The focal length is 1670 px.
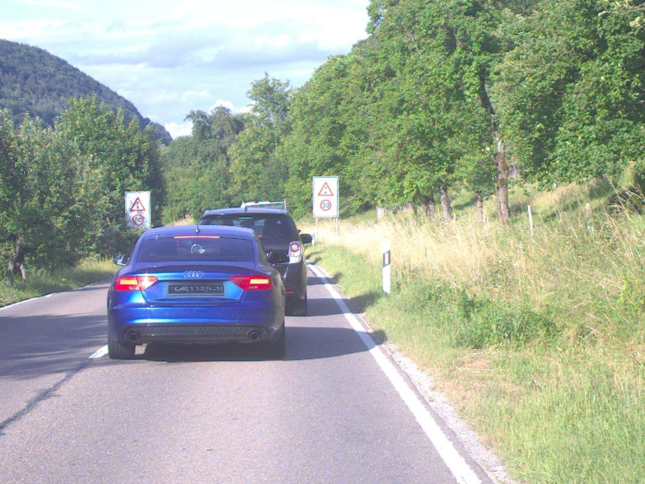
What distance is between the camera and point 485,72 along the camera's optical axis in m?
41.7

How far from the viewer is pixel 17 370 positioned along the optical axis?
16.4m

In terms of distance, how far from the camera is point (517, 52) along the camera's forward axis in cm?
4151

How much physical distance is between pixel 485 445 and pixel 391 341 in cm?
888

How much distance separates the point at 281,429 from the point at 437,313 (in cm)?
1038

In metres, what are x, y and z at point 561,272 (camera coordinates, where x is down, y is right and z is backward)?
(0.42, 3.38, -23.70)

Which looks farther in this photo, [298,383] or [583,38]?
[583,38]

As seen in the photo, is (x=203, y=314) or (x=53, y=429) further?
(x=203, y=314)

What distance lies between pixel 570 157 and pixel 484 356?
22.4m

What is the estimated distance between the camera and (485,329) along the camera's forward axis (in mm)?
18214

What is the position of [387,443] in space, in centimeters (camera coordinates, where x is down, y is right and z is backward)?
(133, 43, -1110)

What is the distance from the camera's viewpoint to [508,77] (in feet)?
136

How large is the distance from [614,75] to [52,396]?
79.9 feet

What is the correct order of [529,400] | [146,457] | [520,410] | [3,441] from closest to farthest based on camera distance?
[146,457] < [3,441] < [520,410] < [529,400]

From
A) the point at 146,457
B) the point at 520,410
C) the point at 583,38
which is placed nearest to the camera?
the point at 146,457

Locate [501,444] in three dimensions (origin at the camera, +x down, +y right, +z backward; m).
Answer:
(1.32, 1.18, -11.01)

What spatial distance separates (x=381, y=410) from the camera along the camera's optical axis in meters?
13.0

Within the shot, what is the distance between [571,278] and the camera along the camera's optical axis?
23.6m

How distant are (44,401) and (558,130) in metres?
26.5

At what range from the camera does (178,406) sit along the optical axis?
13.2 metres

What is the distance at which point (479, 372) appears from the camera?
15482mm

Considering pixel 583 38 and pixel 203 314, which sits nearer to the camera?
pixel 203 314

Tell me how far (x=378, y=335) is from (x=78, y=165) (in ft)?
133
